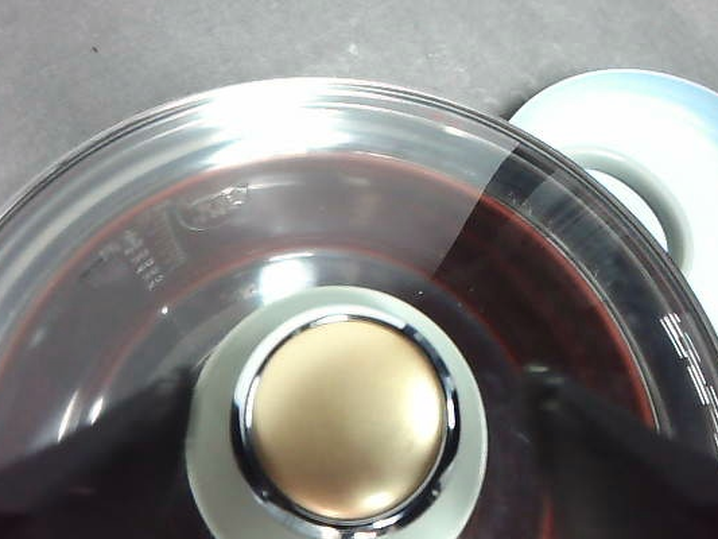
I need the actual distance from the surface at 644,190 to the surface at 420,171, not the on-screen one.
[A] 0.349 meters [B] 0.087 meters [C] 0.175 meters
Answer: B
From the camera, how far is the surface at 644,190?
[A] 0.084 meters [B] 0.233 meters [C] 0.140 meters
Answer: B
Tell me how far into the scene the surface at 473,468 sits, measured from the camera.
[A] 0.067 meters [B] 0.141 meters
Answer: B
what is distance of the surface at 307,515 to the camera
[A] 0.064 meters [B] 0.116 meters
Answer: B
